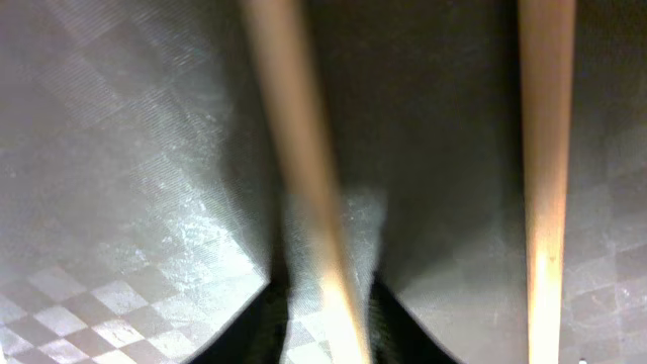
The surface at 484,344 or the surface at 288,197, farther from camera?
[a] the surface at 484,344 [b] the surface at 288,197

a

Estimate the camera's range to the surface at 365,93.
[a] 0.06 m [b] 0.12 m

a

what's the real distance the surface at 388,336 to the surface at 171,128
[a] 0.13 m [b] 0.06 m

b

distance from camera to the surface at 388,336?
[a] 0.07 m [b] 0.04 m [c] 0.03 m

a

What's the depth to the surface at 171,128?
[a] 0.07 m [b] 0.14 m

a

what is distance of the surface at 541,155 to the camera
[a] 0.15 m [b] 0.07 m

b

